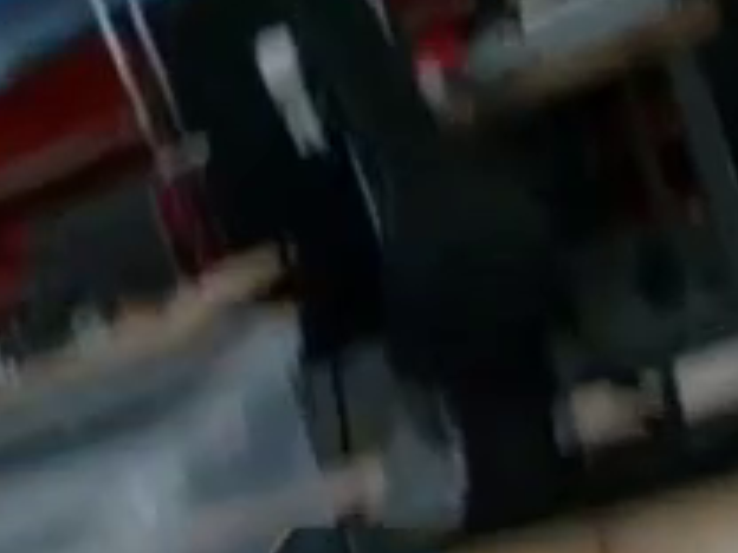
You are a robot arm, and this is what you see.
**camera to the surface at (x=683, y=466) distance pls
Answer in a sentence.**
The image puts the surface at (x=683, y=466) at a depth of 0.55 m.

**Camera distance of the surface at (x=172, y=33)? Answer in a sentence.**
Seen from the camera, the surface at (x=172, y=33) lies at a depth of 3.44 m.

**Looking at this photo, what's the depth of the surface at (x=147, y=274)? Answer in a sentence.**
The surface at (x=147, y=274) has a depth from the camera of 3.05 m.

**how far away is the surface at (x=267, y=182) from the camera in this shot
Answer in a sentence.**
The surface at (x=267, y=182) has a depth from the camera of 3.46 m.

**how far the surface at (x=147, y=274) from the surface at (x=23, y=8)
Answer in a sentence.**
Going straight from the surface at (x=147, y=274) to the surface at (x=23, y=8) covers 0.99 m.

**The surface at (x=23, y=8) is less than 2.5 m from camera, true? Write 1 for yes and 0 for no.**
0

